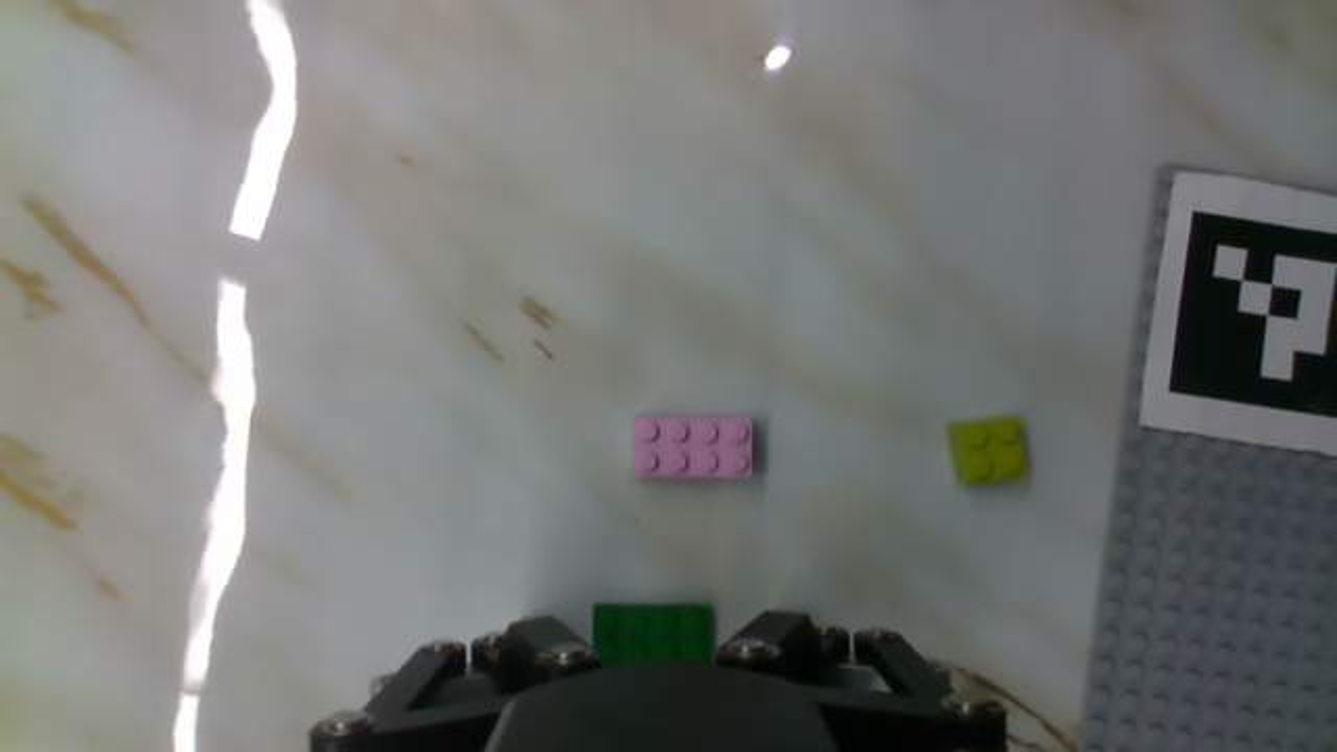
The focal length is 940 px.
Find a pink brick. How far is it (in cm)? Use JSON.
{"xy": [690, 448], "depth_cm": 25.0}
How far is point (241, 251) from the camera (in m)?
0.258
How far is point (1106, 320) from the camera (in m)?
0.262
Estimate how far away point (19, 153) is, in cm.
25.7
